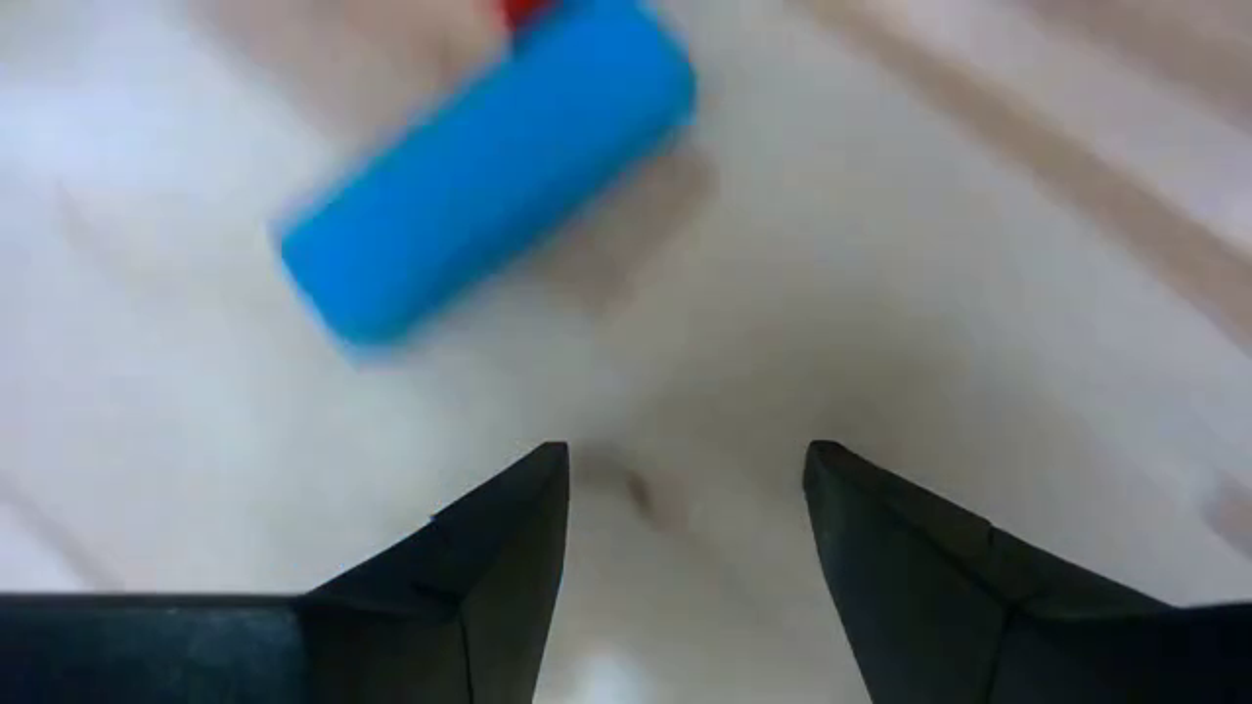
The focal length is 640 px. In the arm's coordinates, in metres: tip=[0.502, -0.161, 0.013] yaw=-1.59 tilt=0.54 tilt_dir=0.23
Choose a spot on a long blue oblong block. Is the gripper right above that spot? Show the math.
Long blue oblong block: at (529, 143)
Spot straight below the gripper: (690, 468)
Gap right in the picture ≈ -0.023 m
Gap up in the picture ≈ 0.052 m
Picture right, in the arm's axes = (cos(yaw), sin(yaw)) = (cos(-1.59), sin(-1.59)) = (-0.019, -1.000)
Picture up, in the arm's axes = (-sin(yaw), cos(yaw)) = (1.000, -0.019)
Move = gap right × picture right + gap up × picture up = -0.023 × (-0.019, -1.000) + 0.052 × (1.000, -0.019) = (0.052, 0.022) m
Goal = tip + move = (0.502, -0.161) + (0.052, 0.022) = (0.554, -0.139) m
Distance to move = √(0.052² + 0.022²) = 0.056 m
Lined up (within 0.02 m)? 0.056 ≥ 0.02, so no
